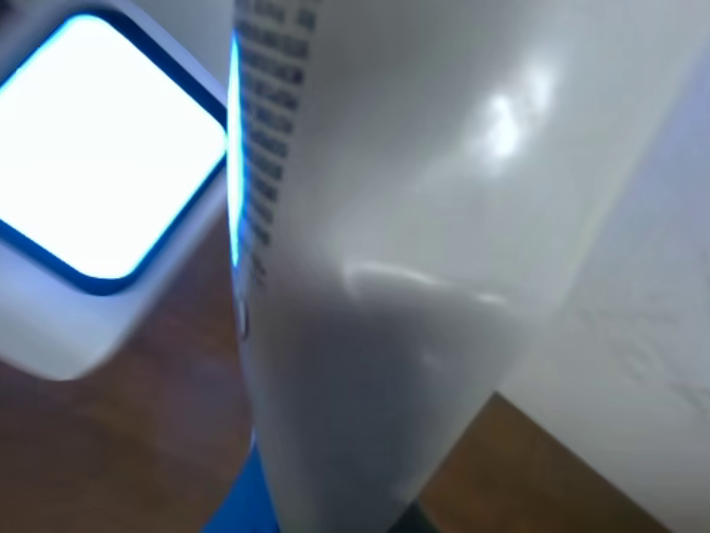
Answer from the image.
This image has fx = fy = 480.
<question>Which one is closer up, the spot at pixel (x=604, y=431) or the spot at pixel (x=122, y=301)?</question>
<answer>spot at pixel (x=122, y=301)</answer>
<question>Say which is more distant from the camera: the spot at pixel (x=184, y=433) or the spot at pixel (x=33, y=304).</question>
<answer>spot at pixel (x=184, y=433)</answer>
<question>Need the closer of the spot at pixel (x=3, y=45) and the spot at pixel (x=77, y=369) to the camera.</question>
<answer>spot at pixel (x=3, y=45)</answer>
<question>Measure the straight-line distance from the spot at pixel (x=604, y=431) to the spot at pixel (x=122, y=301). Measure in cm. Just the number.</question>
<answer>41.3</answer>
